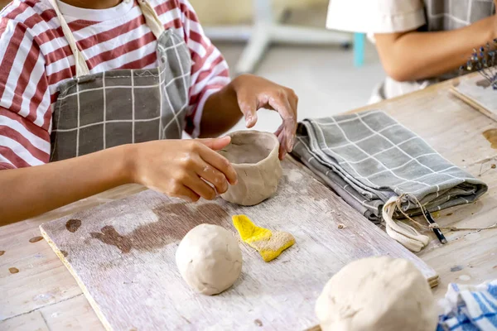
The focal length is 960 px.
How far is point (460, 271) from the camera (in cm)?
98.3
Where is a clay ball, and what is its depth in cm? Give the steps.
Pixel: (209, 259)
Edges: (203, 224), (215, 294)
Span in pixels = √((215 - 203)² + (294 - 224)²) = 71 px
Actual span ≈ 7.1 cm
Distance from the camera = focal length · actual span / span in pixels = 960 · 7.1 / 71 = 96.0 cm
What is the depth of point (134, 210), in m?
1.095
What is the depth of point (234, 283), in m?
0.981
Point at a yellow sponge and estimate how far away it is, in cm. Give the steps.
Pixel: (262, 237)
Edges: (233, 223), (284, 249)
Span in pixels = √((284 - 233)² + (249 - 223)²) = 57 px
Actual span ≈ 6.1 cm
Distance from the camera = focal length · actual span / span in pixels = 960 · 6.1 / 57 = 102.7 cm
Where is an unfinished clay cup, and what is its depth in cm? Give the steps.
Pixel: (253, 166)
Edges: (250, 205), (255, 131)
Span in pixels = √((255 - 250)² + (205 - 131)²) = 74 px
Actual span ≈ 8.5 cm
Distance from the camera = focal length · actual span / span in pixels = 960 · 8.5 / 74 = 110.3 cm
